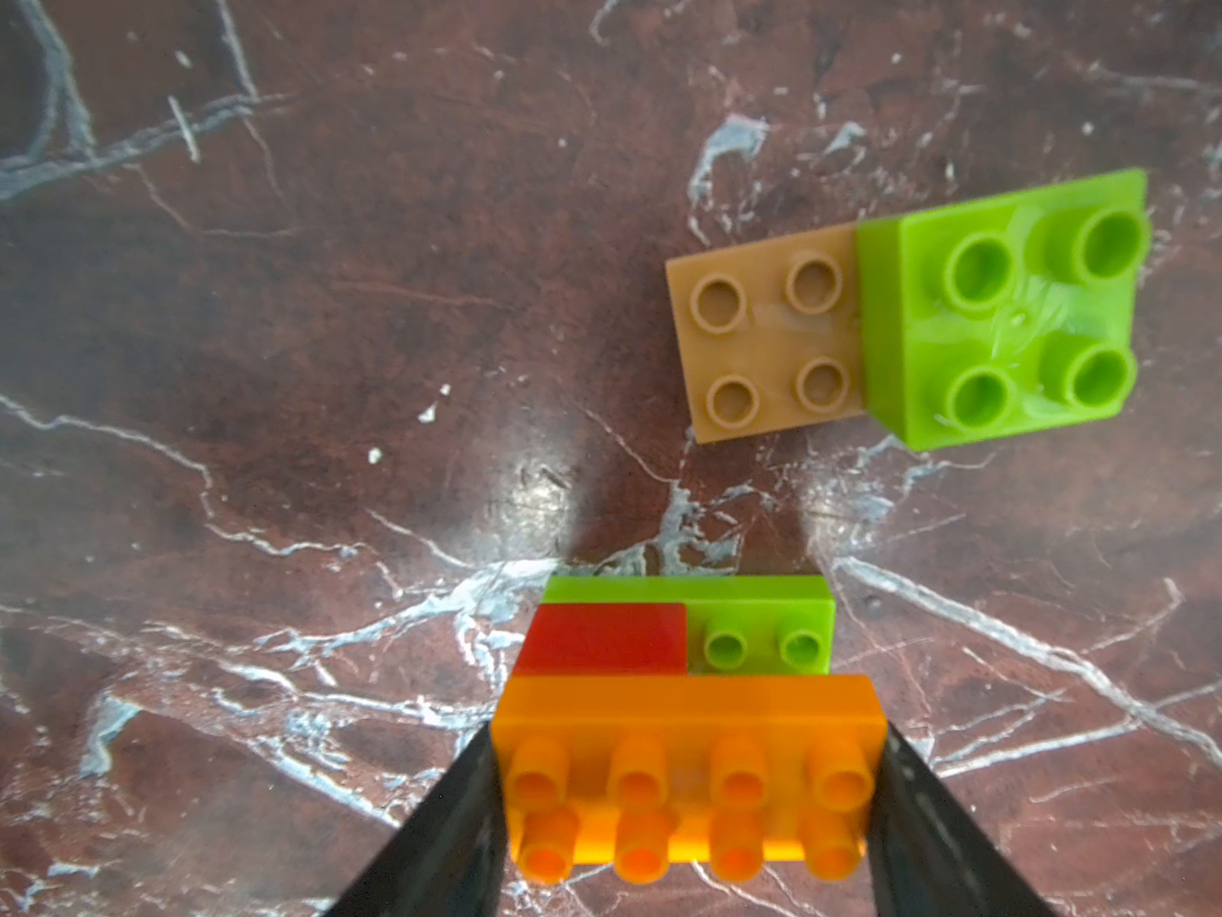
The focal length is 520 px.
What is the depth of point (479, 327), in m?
0.101
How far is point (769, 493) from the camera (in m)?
0.112
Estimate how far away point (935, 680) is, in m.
0.129
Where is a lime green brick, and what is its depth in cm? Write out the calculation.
Position in the image: (998, 281)
Edges: (989, 198), (1031, 431)
Apparent span = sqrt((1031 - 989)^2 + (431 - 198)^2) = 237 px
Actual span: about 3.2 cm
Distance = focal length * actual span / apparent span = 520 * 3.2 / 237 = 7.0 cm
